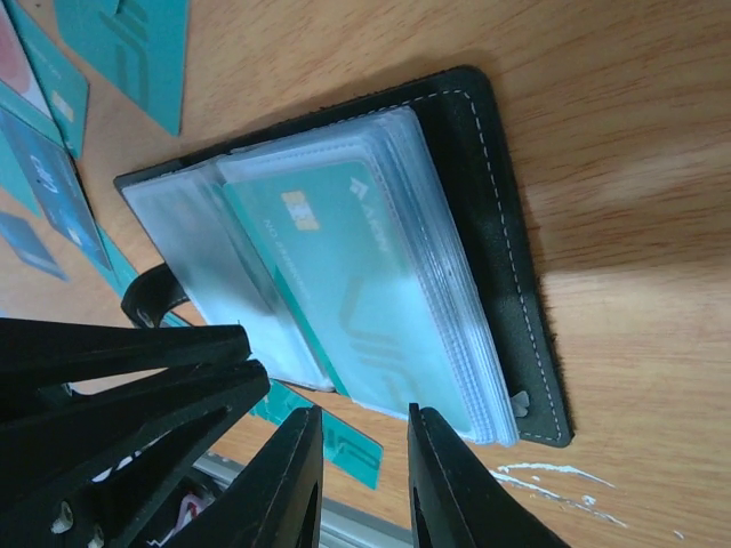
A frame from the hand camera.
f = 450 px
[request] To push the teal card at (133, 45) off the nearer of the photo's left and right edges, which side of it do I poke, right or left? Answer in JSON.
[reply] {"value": "right"}
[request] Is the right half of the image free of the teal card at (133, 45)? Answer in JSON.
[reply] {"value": "yes"}
